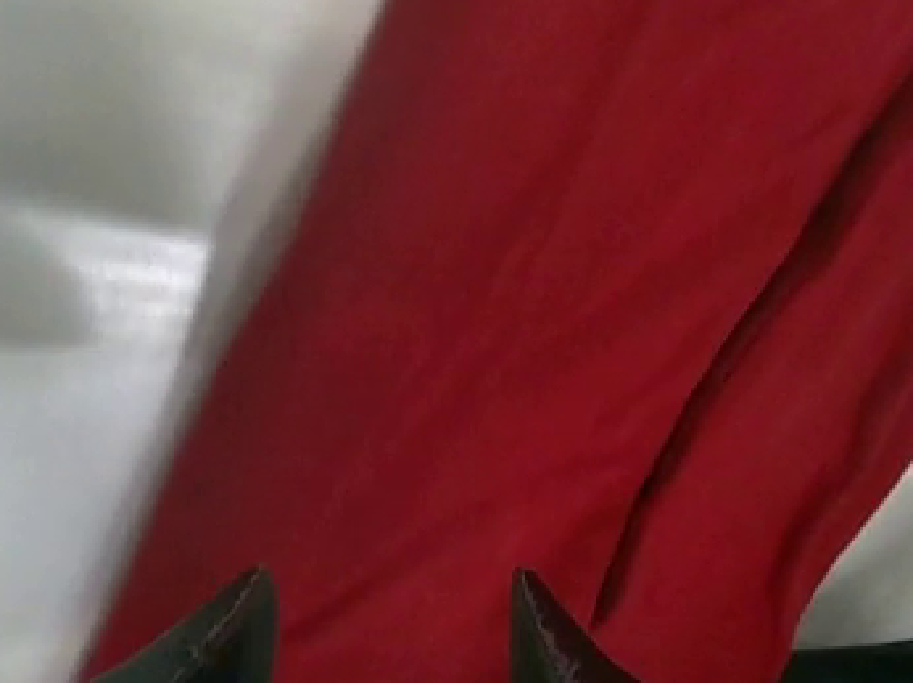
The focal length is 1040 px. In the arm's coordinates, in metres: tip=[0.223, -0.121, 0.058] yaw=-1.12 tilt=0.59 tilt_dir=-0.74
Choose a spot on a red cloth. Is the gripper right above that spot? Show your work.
Red cloth: at (740, 125)
Going straight down, the gripper lands at: (251, 415)
Error right in the image ≈ 0.106 m
Error up in the image ≈ 0.032 m
Image right, in the arm's axes = (cos(yaw), sin(yaw)) = (cos(-1.12), sin(-1.12)) = (0.436, -0.900)
Image up, in the arm's axes = (-sin(yaw), cos(yaw)) = (0.900, 0.436)
Move = error right × image right + error up × image up = 0.106 × (0.436, -0.900) + 0.032 × (0.900, 0.436) = (0.075, -0.081) m
Target = tip + move = (0.223, -0.121) + (0.075, -0.081) = (0.298, -0.202) m
Length of the move = √(0.075² + (-0.081)²) = 0.110 m
Lined up (within 0.02 m)? 0.110 ≥ 0.02, so no
